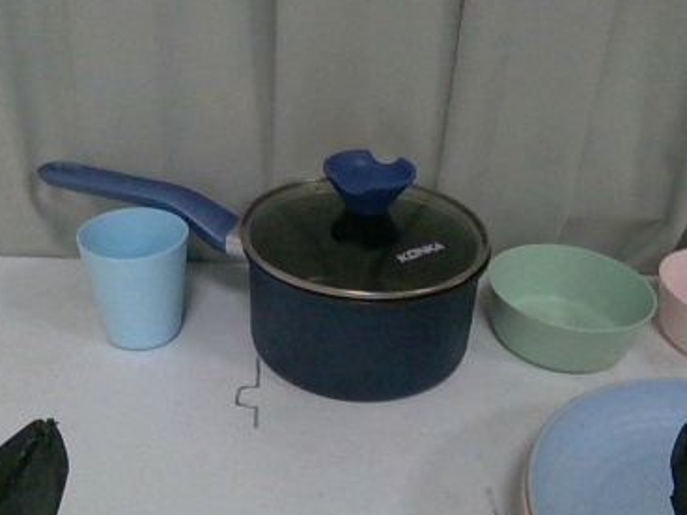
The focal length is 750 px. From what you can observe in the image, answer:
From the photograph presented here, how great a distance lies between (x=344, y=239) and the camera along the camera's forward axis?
49.9 cm

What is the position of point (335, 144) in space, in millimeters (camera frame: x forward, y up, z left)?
(569, 85, 7)

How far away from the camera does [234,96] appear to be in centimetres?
54.2

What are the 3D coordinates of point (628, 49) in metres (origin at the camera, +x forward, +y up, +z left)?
(0.550, 0.149, -0.203)

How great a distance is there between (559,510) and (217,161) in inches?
13.44

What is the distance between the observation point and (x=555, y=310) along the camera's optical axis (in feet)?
1.998

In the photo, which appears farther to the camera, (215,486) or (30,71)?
(30,71)

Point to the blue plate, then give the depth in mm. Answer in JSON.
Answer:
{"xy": [615, 491], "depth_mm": 430}

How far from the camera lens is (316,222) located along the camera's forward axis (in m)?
0.517

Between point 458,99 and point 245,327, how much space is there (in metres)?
0.231

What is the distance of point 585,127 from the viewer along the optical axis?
0.567 metres

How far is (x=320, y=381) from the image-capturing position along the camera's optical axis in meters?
0.495

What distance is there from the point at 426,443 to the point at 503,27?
28.2 cm

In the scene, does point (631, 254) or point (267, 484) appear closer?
point (267, 484)

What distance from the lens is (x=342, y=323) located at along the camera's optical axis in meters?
0.460

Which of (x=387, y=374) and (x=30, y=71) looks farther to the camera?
(x=30, y=71)

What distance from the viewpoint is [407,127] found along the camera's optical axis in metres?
0.565

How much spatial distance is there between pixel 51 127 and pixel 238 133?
0.143 m
